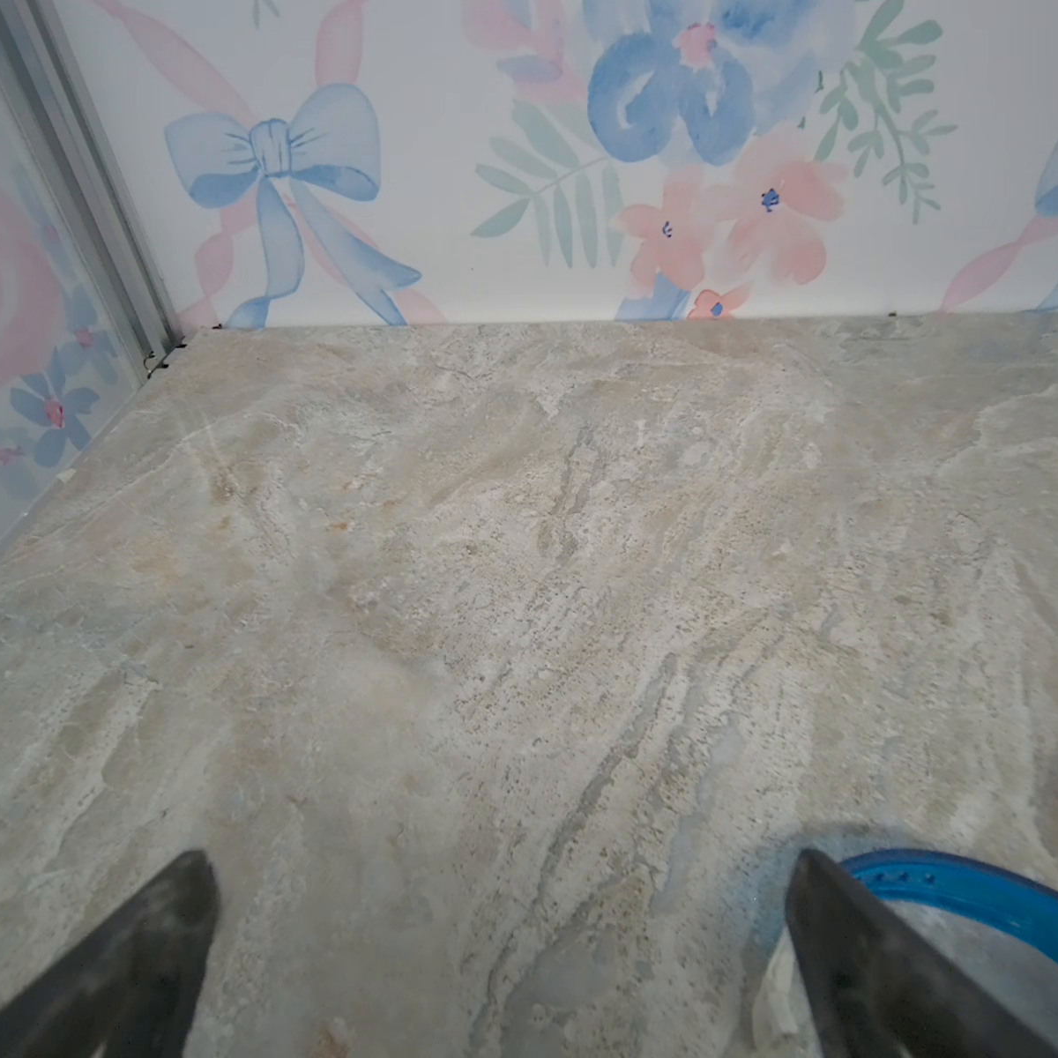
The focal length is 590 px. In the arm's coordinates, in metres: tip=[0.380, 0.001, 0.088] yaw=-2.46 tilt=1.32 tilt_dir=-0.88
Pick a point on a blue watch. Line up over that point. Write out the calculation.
Blue watch: at (999, 905)
Where the gripper would land: (522, 1010)
Error right in the picture ≈ 0.113 m
Error up in the picture ≈ 0.012 m
Picture right, in the arm's axes = (cos(yaw), sin(yaw)) = (cos(-2.46), sin(-2.46)) = (-0.777, -0.630)
Picture up, in the arm's axes = (-sin(yaw), cos(yaw)) = (0.630, -0.777)
Move = error right × picture right + error up × picture up = 0.113 × (-0.777, -0.630) + 0.012 × (0.630, -0.777) = (-0.080, -0.081) m
New position = tip + move = (0.380, 0.001) + (-0.080, -0.081) = (0.300, -0.080) m
Distance to move = √((-0.080)² + (-0.081)²) = 0.114 m
Already lined up (within 0.02 m)? 0.114 ≥ 0.02, so no
